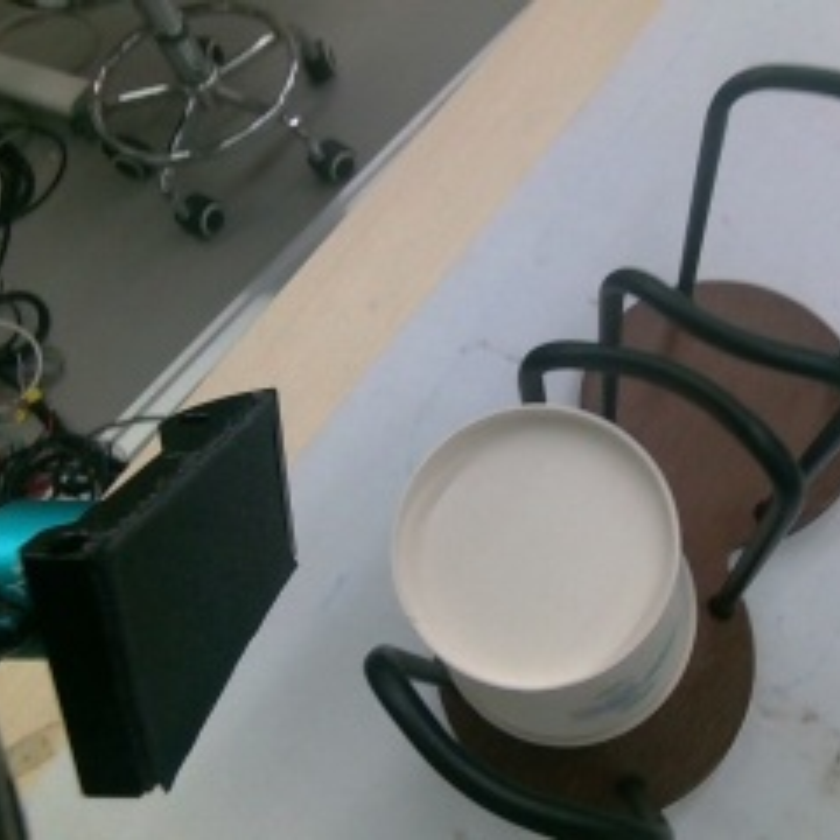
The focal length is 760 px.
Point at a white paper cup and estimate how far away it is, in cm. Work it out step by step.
Pixel: (544, 572)
Opposite edges: (436, 652), (669, 497)
Size in the image = sqrt((669 - 436)**2 + (652 - 497)**2) = 280 px
Physical size ~ 5.1 cm
Distance = focal length * physical size / size in the image = 760 * 5.1 / 280 = 13.8 cm
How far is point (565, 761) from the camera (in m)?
0.242
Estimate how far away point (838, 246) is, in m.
0.323
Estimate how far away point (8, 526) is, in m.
0.074
